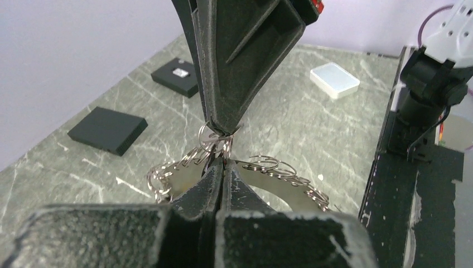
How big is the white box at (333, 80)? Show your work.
Physical size ≈ 10.9 cm
Edge pixels: (316, 67), (351, 93)
Size in the image = √((351 - 316)² + (93 - 67)²) = 44 px
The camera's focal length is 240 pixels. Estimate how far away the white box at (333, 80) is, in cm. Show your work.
Depth = focal length · physical size / size in the image = 240 · 10.9 / 44 = 59.5 cm
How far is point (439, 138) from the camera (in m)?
0.45
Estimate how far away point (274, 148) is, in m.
0.48
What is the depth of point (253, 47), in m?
0.13
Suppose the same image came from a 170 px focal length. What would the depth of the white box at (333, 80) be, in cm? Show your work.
Depth = focal length · physical size / size in the image = 170 · 10.9 / 44 = 42.1 cm
